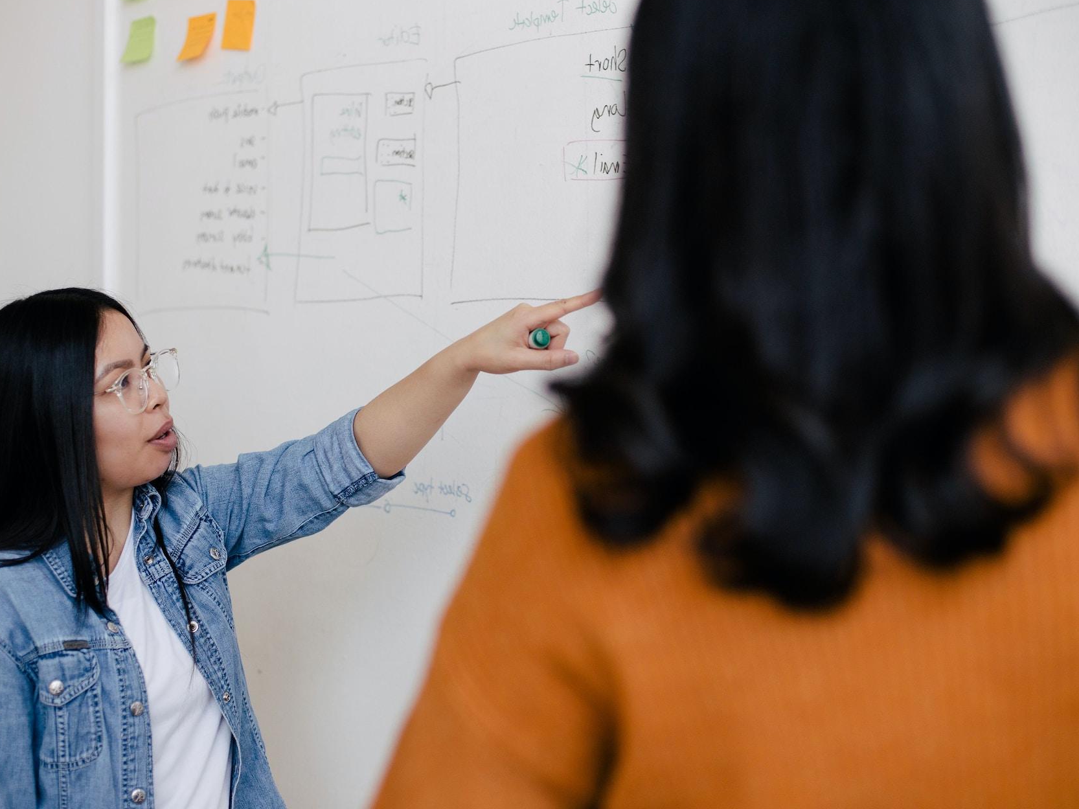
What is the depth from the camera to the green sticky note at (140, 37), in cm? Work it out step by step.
Opposite edges: (147, 16), (134, 64)
Actual size across the line of sight ≈ 9.5 cm
Size in pixels = sqrt((147 - 134)^2 + (64 - 16)^2) = 50 px
Focal length ≈ 950 px
Distance = focal length * actual size / size in pixels = 950 * 9.5 / 50 = 180.5 cm
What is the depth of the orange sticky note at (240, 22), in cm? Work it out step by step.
Opposite edges: (242, 0), (235, 50)
Actual size across the line of sight ≈ 9.0 cm
Size in pixels = sqrt((242 - 235)^2 + (50 - 0)^2) = 50 px
Distance = focal length * actual size / size in pixels = 950 * 9.0 / 50 = 171.0 cm
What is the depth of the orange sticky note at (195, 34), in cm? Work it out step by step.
Opposite edges: (204, 14), (191, 61)
Actual size across the line of sight ≈ 8.7 cm
Size in pixels = sqrt((204 - 191)^2 + (61 - 14)^2) = 49 px
Distance = focal length * actual size / size in pixels = 950 * 8.7 / 49 = 168.7 cm
